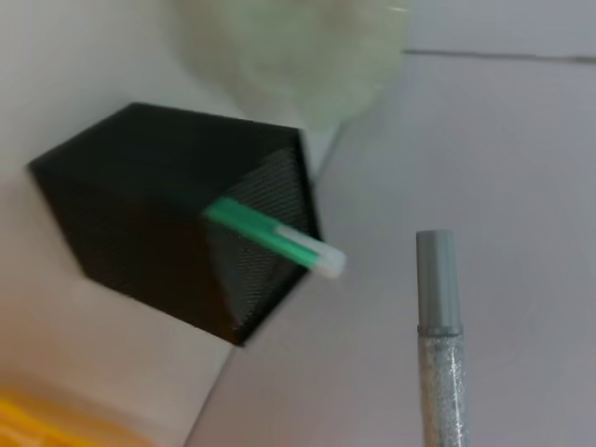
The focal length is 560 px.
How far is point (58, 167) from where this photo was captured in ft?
0.838

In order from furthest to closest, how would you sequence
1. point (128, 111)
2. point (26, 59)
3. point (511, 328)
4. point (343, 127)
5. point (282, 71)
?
point (343, 127) → point (282, 71) → point (511, 328) → point (128, 111) → point (26, 59)

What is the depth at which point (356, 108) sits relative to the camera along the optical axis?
16.15 inches

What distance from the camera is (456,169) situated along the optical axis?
1.363 feet

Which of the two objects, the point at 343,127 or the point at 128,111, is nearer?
the point at 128,111

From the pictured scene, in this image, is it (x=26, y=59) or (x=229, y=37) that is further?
(x=229, y=37)

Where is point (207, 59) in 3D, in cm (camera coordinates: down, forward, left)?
(-10.1, 34.5, 5.9)

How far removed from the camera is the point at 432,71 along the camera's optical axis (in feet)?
1.538

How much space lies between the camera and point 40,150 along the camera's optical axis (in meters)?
0.267

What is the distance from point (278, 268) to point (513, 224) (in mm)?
184

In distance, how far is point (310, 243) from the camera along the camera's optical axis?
0.902 feet

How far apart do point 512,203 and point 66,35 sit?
0.944 feet

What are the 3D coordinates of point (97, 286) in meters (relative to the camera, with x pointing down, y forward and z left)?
(0.034, 0.311, 0.113)

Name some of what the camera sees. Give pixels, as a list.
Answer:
- glitter glue pen [438, 336]

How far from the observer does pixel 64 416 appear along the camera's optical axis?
308 millimetres

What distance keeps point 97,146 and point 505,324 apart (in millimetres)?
256

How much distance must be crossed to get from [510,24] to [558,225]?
7.30 inches

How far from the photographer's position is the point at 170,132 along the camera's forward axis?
0.868 ft
